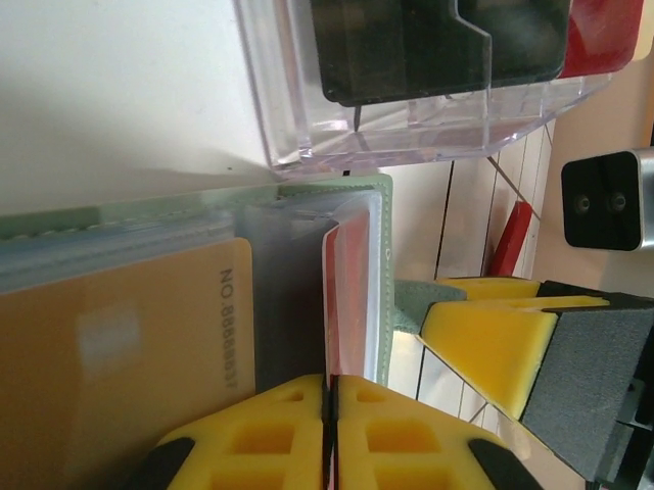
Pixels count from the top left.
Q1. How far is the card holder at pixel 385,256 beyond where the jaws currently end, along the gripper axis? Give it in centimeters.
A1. 5.4 cm

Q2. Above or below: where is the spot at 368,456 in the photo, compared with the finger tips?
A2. below

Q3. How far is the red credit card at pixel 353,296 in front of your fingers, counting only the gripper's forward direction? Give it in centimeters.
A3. 2.9 cm

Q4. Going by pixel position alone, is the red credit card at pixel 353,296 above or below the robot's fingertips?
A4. above

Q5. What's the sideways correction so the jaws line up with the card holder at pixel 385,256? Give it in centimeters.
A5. 1.9 cm right

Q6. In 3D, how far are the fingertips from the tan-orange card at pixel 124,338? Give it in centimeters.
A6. 5.1 cm

